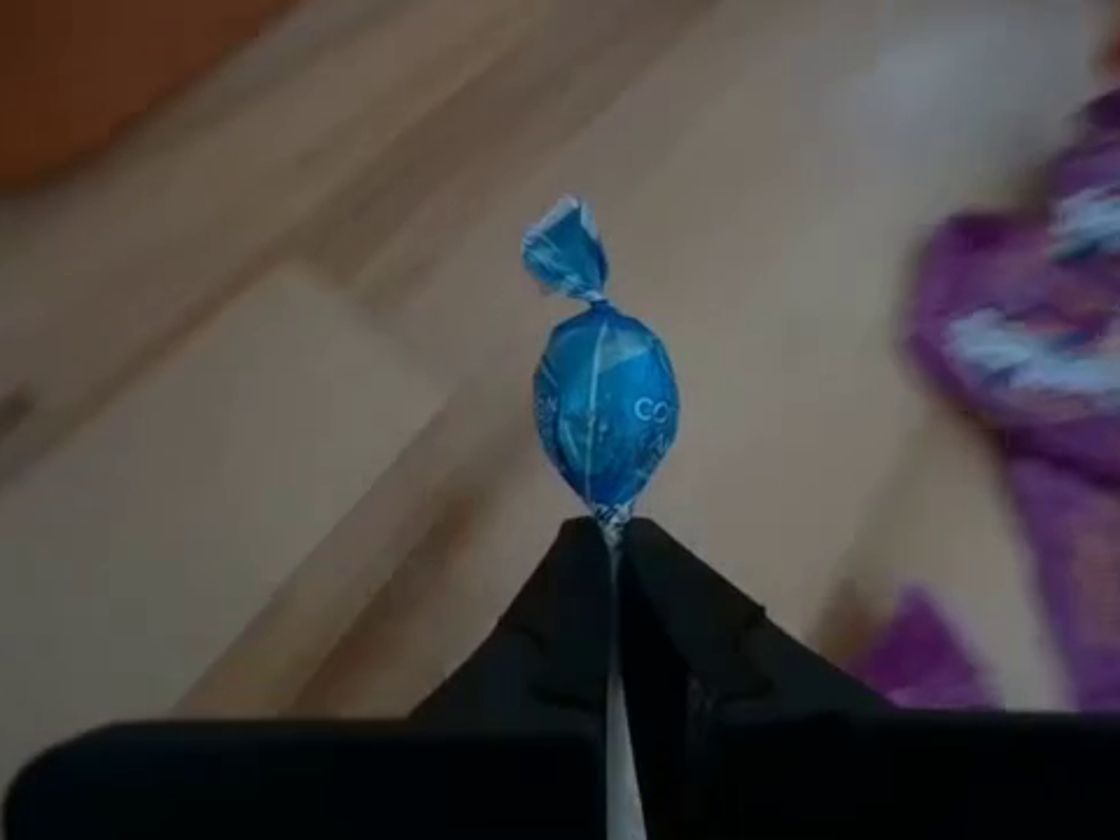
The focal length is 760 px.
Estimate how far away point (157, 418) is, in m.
0.127
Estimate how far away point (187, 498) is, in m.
0.125
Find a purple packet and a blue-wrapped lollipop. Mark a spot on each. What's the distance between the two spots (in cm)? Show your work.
Purple packet: pixel (918, 666), depth ≈ 15.9 cm
Blue-wrapped lollipop: pixel (605, 381), depth ≈ 9.8 cm
Difference across the image ≈ 9.3 cm
Depth difference = 15.9 − 9.8 = 6.1 cm
Straight-line distance = √(difference across the image² + depth difference²) = √(9.3² + 6.1²) = 11.1 cm
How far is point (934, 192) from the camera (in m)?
0.220
